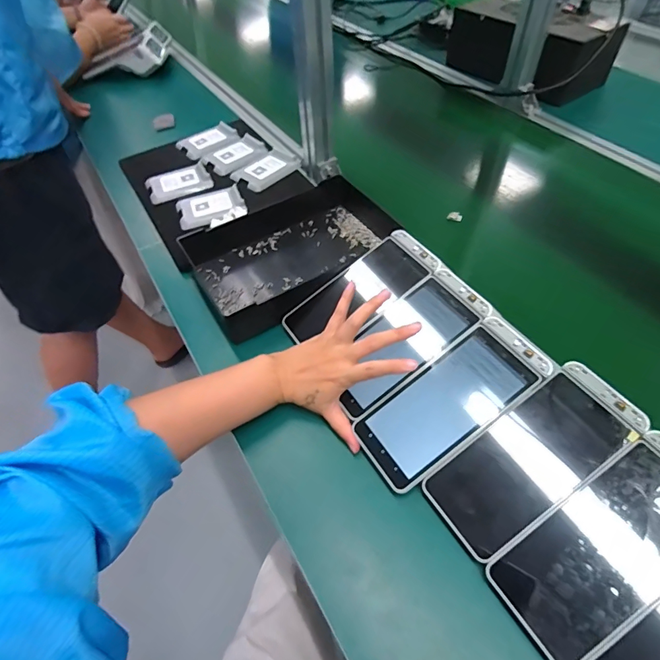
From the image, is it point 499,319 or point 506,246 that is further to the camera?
point 506,246

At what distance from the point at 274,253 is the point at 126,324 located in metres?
0.791

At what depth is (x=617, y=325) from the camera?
46.94 inches

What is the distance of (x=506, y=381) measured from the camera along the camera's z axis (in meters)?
0.395

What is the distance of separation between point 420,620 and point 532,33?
0.903 meters

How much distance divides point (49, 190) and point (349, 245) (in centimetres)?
53.6

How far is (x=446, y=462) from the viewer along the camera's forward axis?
1.259 feet

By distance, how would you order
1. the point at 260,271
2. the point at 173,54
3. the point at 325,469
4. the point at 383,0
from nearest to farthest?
the point at 325,469
the point at 260,271
the point at 173,54
the point at 383,0

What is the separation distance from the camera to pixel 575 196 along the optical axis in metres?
1.210

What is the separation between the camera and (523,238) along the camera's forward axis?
132.7 cm

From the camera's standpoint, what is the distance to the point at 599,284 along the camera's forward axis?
3.990 ft

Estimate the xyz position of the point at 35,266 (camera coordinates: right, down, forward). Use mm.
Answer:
(-557, -120, 800)

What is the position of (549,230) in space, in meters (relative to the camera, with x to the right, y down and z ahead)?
(0.665, -0.301, 1.281)

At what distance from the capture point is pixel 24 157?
676 millimetres

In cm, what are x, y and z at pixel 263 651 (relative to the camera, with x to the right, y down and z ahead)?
(-7.8, 38.1, 50.0)

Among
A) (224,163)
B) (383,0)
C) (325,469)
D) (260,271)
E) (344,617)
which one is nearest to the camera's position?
(344,617)

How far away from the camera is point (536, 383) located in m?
0.386

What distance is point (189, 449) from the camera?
1.310 feet

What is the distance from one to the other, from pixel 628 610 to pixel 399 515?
0.565ft

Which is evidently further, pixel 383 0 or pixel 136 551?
pixel 383 0

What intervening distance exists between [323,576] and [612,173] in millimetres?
1246

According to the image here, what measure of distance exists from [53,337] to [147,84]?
0.689 meters
